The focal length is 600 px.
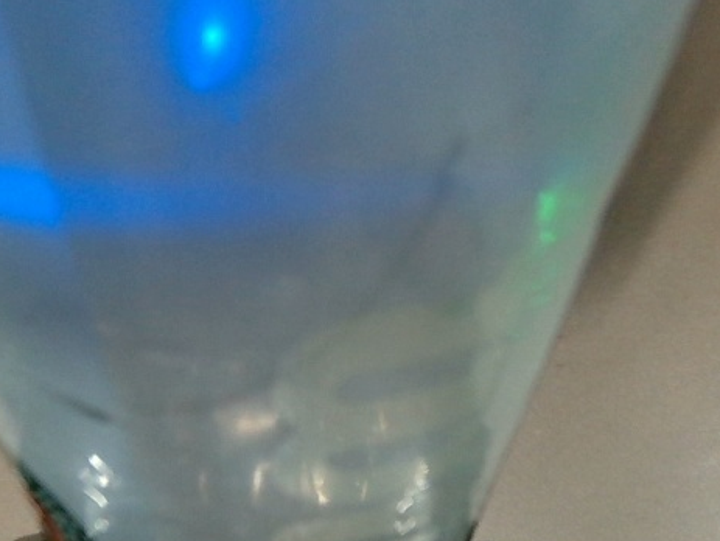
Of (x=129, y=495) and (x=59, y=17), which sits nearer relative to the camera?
(x=59, y=17)

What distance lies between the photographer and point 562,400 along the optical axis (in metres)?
0.166

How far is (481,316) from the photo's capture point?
146mm

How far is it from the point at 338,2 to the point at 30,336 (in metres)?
0.098

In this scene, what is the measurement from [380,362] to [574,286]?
0.047 metres

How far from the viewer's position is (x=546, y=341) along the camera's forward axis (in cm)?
15.0

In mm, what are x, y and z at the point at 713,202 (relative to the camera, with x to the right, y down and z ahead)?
(70, -13, 126)

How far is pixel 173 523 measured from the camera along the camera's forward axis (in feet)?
0.452

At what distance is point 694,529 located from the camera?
22.3cm

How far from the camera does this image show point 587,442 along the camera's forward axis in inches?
7.10

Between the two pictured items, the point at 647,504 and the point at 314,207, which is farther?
the point at 647,504

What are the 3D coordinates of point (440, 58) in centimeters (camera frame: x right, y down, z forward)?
(1.4, -3.6, 10.5)

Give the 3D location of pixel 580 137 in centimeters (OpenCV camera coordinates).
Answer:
(4.1, -2.5, 11.6)

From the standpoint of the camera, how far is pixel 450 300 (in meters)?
0.140

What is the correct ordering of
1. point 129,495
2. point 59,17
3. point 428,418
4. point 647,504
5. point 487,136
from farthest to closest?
point 647,504, point 428,418, point 129,495, point 487,136, point 59,17

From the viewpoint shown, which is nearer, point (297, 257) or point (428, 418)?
point (297, 257)

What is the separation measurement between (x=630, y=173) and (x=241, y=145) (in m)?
0.074

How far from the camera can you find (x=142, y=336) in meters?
0.131

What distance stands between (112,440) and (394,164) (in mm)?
95

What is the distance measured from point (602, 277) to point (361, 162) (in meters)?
0.062

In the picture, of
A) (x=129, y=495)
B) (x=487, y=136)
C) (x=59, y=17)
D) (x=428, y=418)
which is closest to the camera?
(x=59, y=17)

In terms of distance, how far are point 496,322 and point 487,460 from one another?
5.6 centimetres

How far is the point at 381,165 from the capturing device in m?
0.117
